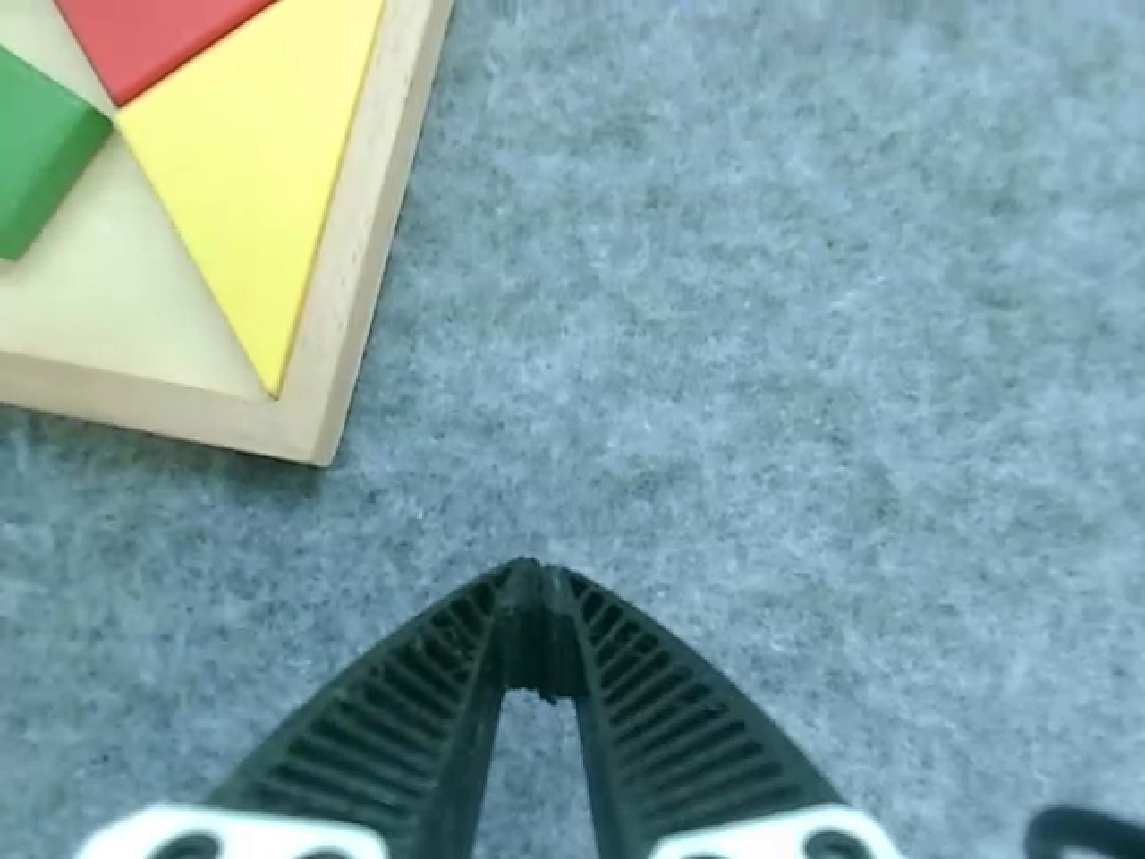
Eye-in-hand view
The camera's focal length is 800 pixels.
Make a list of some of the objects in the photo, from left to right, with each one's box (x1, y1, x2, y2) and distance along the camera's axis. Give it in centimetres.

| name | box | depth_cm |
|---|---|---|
| green puzzle block | [0, 47, 113, 259] | 15.8 |
| wooden puzzle tray | [0, 0, 451, 465] | 16.0 |
| yellow triangle block | [118, 0, 385, 395] | 15.2 |

